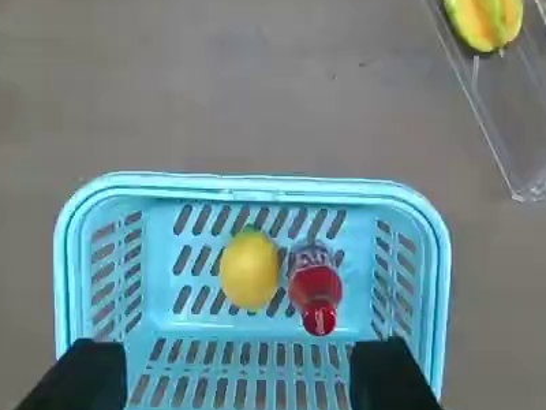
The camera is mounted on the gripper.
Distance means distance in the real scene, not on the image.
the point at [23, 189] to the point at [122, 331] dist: 8 in
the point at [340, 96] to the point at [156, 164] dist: 9 in
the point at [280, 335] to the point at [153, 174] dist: 11 in
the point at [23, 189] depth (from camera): 24 in
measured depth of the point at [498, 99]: 23 in
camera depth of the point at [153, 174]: 17 in
